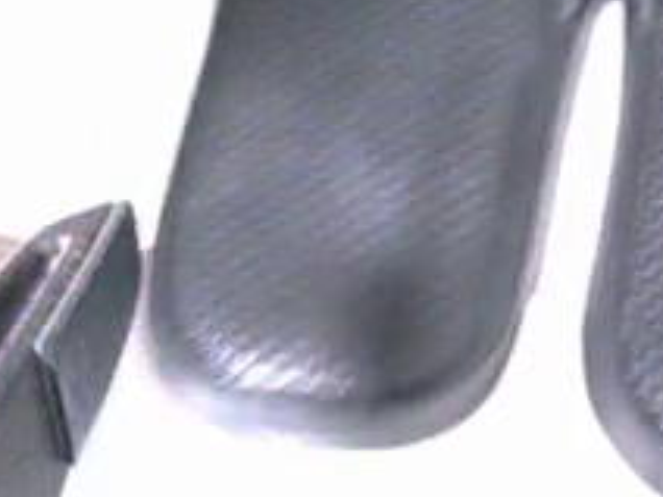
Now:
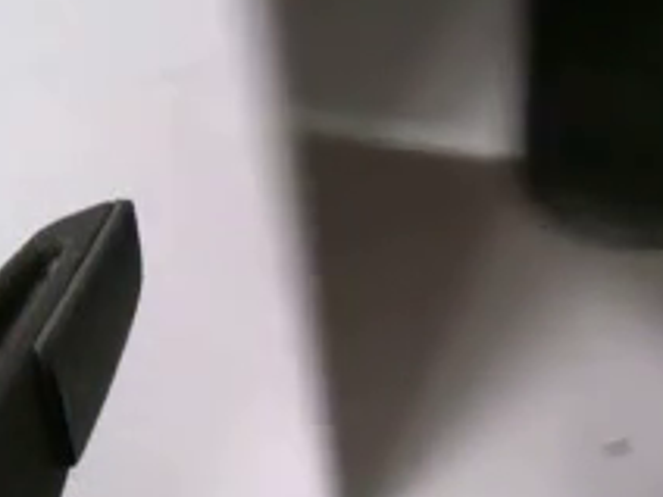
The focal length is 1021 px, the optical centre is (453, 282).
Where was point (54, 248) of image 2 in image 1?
on the gripper
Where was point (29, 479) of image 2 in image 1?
on the gripper
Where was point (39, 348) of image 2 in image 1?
on the gripper
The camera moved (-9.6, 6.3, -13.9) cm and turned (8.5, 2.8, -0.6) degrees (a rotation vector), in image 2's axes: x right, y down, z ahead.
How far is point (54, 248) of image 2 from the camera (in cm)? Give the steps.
Match in image 1: it moves with the camera, so can't triangulate
Estimated depth ≈ 11.1 cm
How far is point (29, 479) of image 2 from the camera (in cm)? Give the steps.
Match in image 1: it moves with the camera, so can't triangulate
Estimated depth ≈ 9.7 cm
